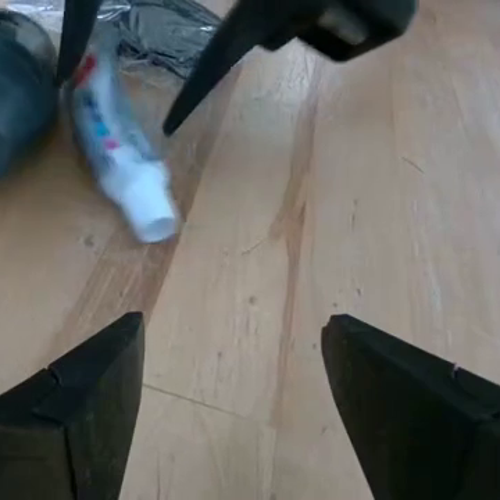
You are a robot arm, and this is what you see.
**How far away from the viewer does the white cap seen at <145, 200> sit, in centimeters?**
roughly 15.8 centimetres

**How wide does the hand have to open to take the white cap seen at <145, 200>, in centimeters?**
roughly 1.7 centimetres

